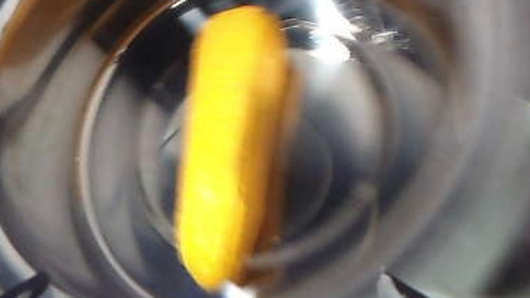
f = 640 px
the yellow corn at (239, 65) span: 5.2 inches
